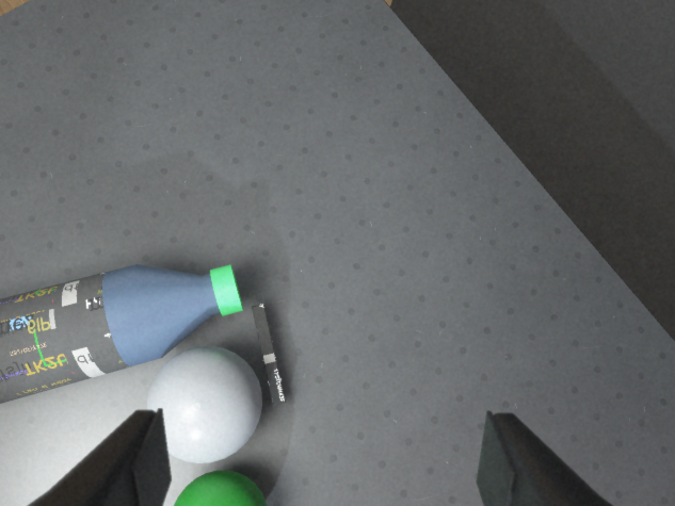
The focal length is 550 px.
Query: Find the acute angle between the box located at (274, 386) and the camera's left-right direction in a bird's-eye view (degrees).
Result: 76
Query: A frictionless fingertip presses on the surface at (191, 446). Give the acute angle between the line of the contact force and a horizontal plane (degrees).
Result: 48
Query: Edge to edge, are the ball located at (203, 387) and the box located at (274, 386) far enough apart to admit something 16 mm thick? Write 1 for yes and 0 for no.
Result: 0
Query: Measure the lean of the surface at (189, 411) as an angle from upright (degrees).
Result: 81
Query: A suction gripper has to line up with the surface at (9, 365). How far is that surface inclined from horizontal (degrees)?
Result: 28
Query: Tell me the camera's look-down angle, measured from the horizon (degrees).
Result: 76
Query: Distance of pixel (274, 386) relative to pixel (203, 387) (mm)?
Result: 60
